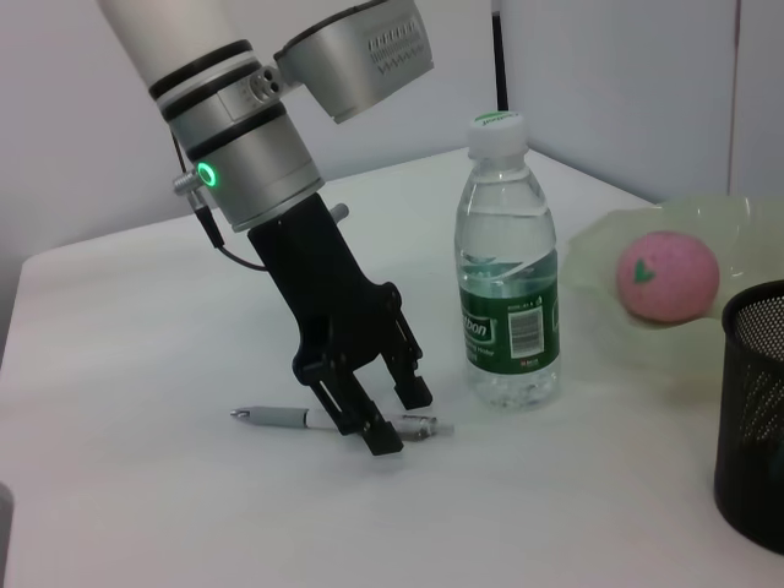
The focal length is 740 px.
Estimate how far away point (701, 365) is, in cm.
45.4
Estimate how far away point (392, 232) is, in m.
0.763
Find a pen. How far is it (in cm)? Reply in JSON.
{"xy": [289, 418], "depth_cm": 48.0}
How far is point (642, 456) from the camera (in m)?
0.416
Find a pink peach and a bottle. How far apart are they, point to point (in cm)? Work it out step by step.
Pink peach: at (665, 276), depth: about 50.4 cm
Bottle: at (507, 282), depth: about 42.1 cm
Difference in the image plane: about 11.8 cm
Depth difference = 50.4 - 42.1 = 8.3 cm
Straight-line distance = sqrt(difference in the image plane^2 + depth difference^2) = sqrt(11.8^2 + 8.3^2) = 14.4 cm
